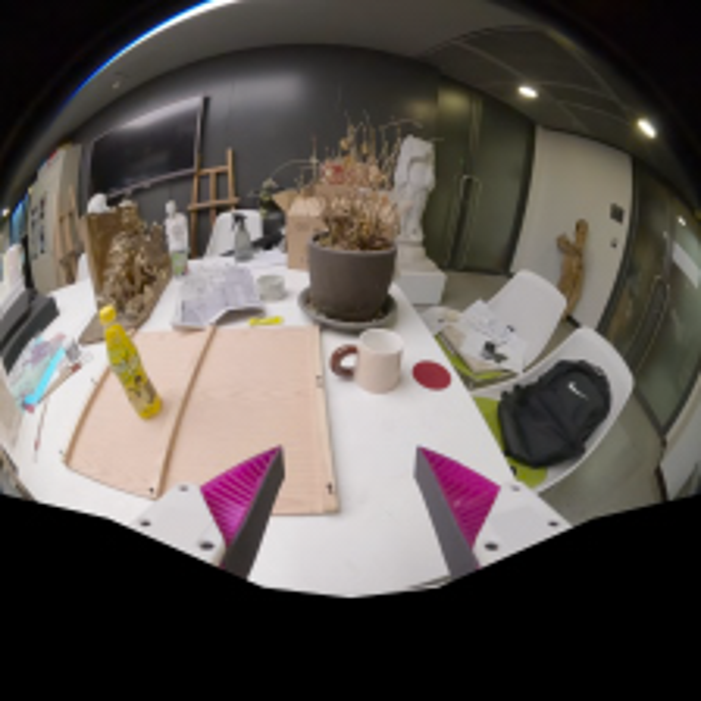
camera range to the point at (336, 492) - 0.36 metres
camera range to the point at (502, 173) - 2.59 metres
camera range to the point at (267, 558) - 0.27 metres
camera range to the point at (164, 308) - 0.73 metres
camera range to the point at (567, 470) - 0.61 metres
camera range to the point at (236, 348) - 0.60 metres
